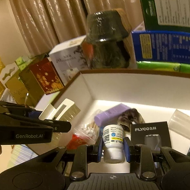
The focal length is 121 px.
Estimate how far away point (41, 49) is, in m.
1.286
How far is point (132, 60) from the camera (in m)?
0.354
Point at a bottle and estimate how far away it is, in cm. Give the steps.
Position in the image: (113, 141)
Edge pixels: (112, 124), (114, 163)
Span in pixels = √((114 - 112)² + (163 - 124)²) = 39 px
Physical span ≈ 4.5 cm
Distance = focal length × physical span / span in pixels = 121 × 4.5 / 39 = 14.0 cm
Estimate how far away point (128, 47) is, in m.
0.335
